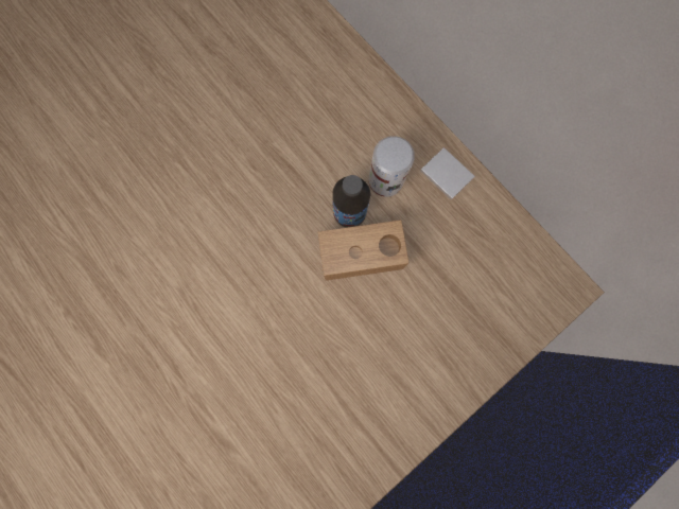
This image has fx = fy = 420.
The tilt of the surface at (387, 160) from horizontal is 0°.
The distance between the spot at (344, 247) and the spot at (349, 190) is 106 mm.
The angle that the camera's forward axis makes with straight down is 10°.
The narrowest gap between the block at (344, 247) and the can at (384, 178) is 63 mm.
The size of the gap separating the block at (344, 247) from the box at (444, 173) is 115 mm.
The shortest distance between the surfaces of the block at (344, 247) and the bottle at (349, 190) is 15 mm.
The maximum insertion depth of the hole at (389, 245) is 27 mm.
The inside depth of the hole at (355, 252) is 11 mm.
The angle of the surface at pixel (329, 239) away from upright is 90°.
